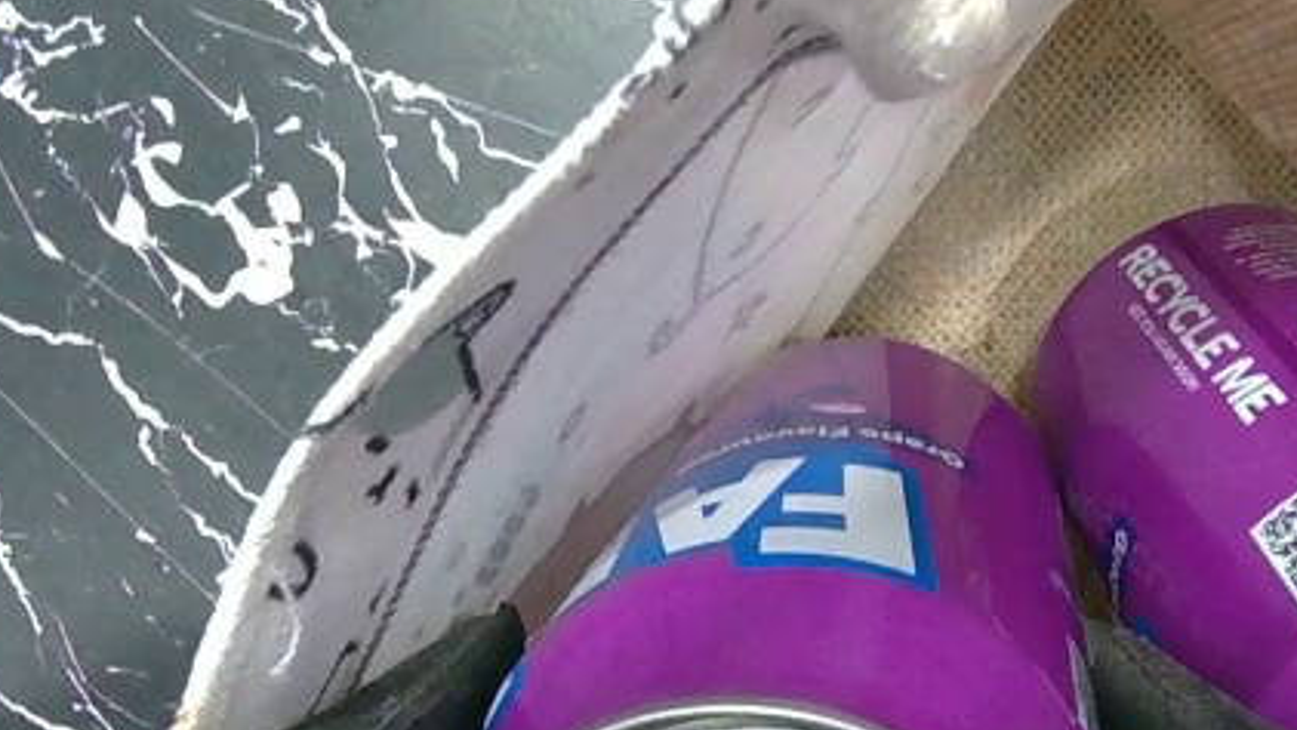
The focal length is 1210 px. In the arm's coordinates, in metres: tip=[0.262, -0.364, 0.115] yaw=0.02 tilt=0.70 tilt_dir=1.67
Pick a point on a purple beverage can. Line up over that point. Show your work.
Purple beverage can: at (799, 679)
Going straight down, the gripper lands at: (804, 654)
Error right in the picture ≈ 0.003 m
Error up in the picture ≈ 0.013 m, ignoring height (the point only appears below the landing spot because of the viewpoint)
Picture right, in the arm's axes = (cos(yaw), sin(yaw)) = (cos(0.02), sin(0.02)) = (1.000, 0.020)
Picture up, in the arm's axes = (-sin(yaw), cos(yaw)) = (-0.020, 1.000)
Move = error right × picture right + error up × picture up = 0.003 × (1.000, 0.020) + 0.013 × (-0.020, 1.000) = (0.003, 0.013) m
Goal = tip + move = (0.262, -0.364) + (0.003, 0.013) = (0.265, -0.351) m
Distance to move = √(0.003² + 0.013²) = 0.013 m
Already lined up (within 0.02 m)? 0.013 < 0.02, so yes
